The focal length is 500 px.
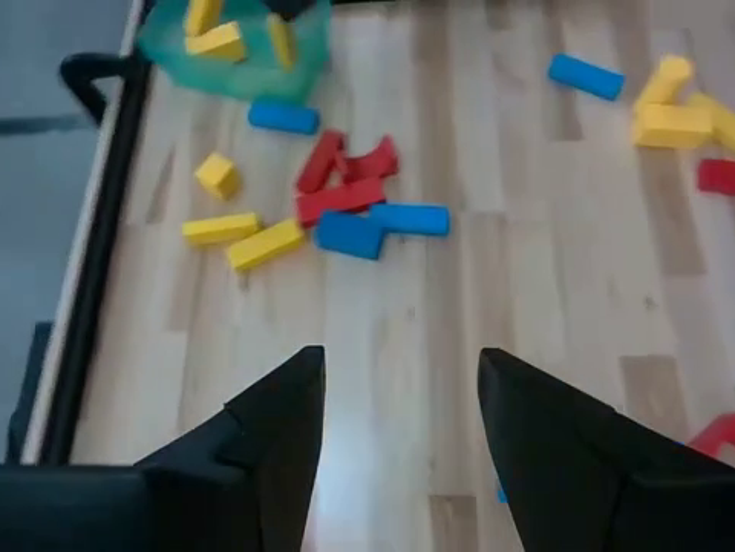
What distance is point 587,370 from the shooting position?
0.43 metres

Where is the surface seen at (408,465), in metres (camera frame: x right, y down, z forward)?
(0.034, 0.160, 0.416)

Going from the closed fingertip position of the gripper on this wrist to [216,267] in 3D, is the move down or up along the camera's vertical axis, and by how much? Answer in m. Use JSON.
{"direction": "up", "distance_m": 0.028}

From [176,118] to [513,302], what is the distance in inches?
16.73

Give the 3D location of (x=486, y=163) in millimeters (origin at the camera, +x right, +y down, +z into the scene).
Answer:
(122, -116, 516)

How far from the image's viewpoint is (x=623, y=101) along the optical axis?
530 millimetres

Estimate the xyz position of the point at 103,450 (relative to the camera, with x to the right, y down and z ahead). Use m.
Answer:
(-0.239, 0.157, 0.439)

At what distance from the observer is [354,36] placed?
593mm

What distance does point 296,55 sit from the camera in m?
0.54

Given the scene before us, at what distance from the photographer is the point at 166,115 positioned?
572 mm

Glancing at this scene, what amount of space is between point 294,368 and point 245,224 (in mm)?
411

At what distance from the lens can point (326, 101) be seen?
56.1 centimetres

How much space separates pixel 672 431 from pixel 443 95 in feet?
1.30

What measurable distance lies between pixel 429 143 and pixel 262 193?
185mm

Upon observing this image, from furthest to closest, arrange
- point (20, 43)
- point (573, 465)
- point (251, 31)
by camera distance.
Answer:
point (20, 43) → point (251, 31) → point (573, 465)

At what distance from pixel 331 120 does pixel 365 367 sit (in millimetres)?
277

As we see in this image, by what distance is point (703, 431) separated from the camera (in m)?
0.40

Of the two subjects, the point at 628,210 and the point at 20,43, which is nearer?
the point at 628,210

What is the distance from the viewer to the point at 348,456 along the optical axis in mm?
422

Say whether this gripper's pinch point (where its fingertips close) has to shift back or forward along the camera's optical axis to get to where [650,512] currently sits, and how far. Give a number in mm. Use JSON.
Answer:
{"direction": "back", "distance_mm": 57}

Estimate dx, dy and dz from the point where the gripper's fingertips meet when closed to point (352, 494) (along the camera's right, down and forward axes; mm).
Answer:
(-20, 162, 302)

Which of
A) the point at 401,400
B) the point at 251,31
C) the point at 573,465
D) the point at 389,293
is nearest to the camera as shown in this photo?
the point at 573,465

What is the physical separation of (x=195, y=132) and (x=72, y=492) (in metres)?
0.58

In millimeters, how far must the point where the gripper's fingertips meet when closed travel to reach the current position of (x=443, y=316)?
357

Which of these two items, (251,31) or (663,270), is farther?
(251,31)

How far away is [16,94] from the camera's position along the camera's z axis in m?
1.75
